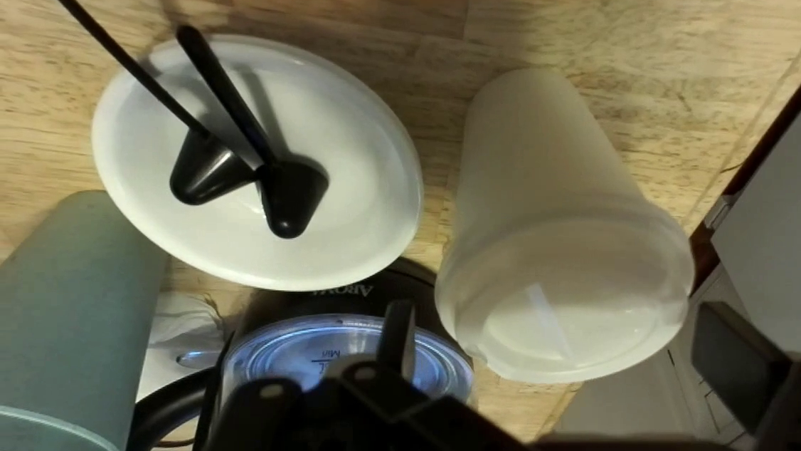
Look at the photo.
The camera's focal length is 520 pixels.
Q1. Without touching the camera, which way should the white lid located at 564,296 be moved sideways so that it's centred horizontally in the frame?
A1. left

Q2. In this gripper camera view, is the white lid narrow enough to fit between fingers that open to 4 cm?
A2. no

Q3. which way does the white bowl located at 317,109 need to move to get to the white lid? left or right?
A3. right

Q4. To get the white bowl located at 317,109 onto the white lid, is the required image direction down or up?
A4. down

